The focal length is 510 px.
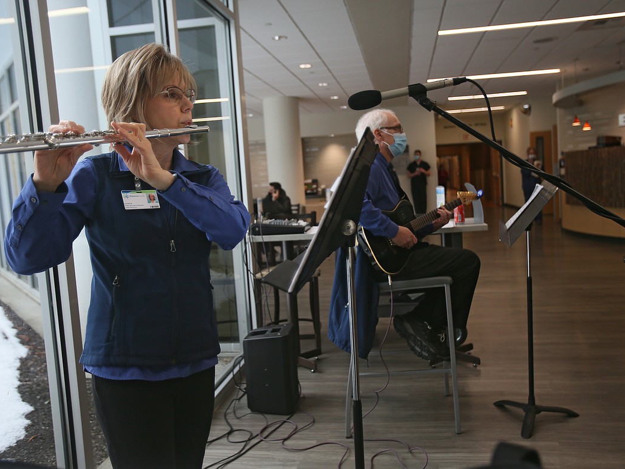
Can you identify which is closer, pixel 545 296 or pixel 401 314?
pixel 401 314

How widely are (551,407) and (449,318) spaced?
665 millimetres

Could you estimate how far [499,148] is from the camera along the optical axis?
5.65ft

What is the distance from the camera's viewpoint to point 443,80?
1864 millimetres

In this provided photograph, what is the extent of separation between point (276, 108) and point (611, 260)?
23.9 ft

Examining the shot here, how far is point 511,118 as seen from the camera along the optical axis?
55.0ft

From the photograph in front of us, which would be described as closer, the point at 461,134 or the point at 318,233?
the point at 318,233

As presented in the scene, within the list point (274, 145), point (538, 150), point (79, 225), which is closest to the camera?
point (79, 225)

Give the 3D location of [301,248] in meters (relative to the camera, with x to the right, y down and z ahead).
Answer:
(-0.09, 0.13, 4.63)

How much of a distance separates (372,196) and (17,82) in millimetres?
1832

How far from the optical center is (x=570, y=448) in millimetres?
2273

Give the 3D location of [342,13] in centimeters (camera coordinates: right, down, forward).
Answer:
(34, -244, 563)

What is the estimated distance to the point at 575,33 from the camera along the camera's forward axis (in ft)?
24.1

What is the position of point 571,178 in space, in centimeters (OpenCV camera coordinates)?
(509, -109, 1000)

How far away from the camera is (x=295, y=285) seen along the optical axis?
1240 millimetres

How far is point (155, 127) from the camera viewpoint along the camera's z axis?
4.15ft

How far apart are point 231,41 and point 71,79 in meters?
2.01

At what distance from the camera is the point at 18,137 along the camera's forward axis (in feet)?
3.46

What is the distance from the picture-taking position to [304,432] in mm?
2614

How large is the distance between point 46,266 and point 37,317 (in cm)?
79

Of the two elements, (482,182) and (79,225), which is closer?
(79,225)

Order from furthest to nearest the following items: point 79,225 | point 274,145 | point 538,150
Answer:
point 538,150
point 274,145
point 79,225

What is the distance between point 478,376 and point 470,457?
985 mm
